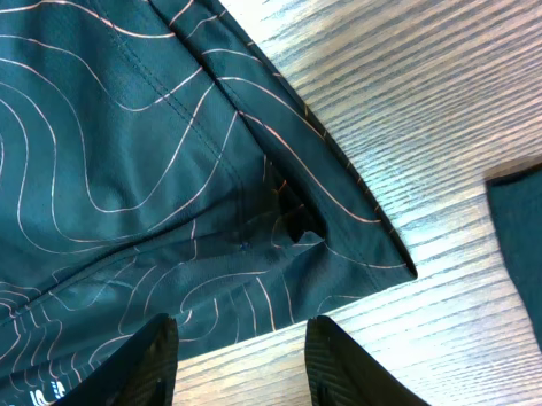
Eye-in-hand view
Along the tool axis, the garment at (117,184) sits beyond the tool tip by 8.2 centimeters.
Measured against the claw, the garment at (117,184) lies left.
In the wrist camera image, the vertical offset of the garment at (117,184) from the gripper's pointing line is 0.8 centimeters up.
